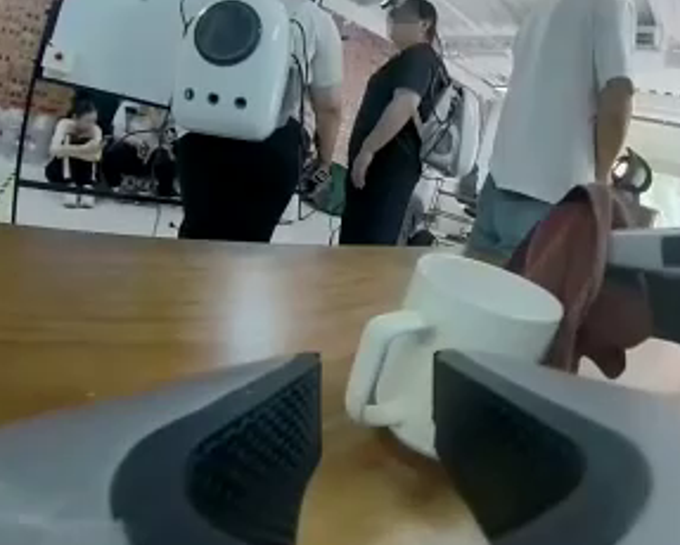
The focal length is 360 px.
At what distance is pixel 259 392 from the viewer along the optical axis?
0.094 m

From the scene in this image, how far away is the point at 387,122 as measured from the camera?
1247 millimetres

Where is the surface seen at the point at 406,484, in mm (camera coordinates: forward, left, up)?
(183, -32, -112)

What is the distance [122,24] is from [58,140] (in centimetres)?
133.0

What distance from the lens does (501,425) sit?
8.2cm

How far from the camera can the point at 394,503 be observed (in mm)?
171

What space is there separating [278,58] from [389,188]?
74.0 cm

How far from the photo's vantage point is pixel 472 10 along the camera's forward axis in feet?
9.159

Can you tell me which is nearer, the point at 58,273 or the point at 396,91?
the point at 58,273

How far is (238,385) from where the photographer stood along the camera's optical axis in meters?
0.095

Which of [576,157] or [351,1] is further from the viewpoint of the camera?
[351,1]

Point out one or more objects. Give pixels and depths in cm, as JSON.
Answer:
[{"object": "mug", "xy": [472, 323], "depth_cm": 15.7}]

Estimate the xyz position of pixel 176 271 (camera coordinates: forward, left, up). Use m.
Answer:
(0.328, 0.152, -0.004)

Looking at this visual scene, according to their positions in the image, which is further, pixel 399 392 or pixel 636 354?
pixel 636 354

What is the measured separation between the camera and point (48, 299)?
8.57 inches

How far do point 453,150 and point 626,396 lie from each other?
1.503 meters

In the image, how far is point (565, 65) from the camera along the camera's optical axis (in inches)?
25.65
